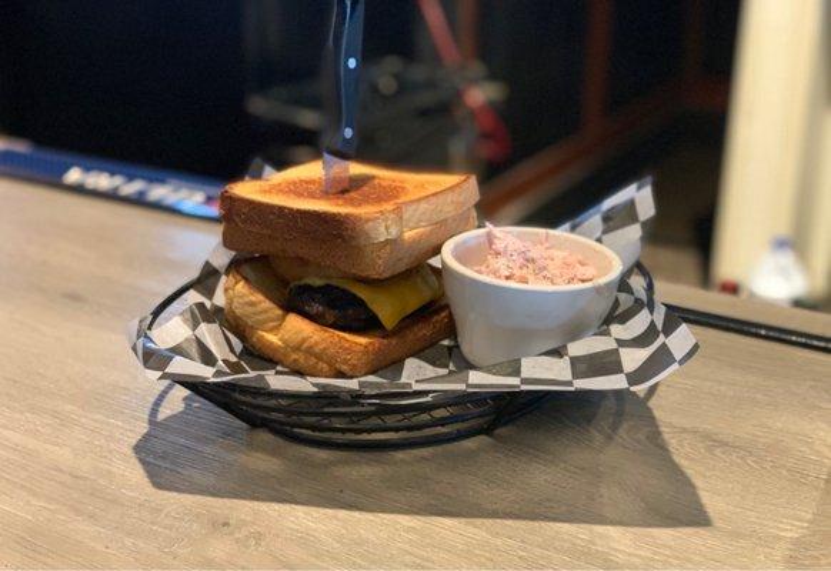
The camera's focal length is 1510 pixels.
The physical width of the burger located at (343, 264) comes out to 4.9 inches.
The maximum extent of the toasted bread slice located at (346, 209) is roughly 4.9 inches.
To fit around the white ceramic ramekin located at (523, 304), the fingers should spread 3.0 inches.
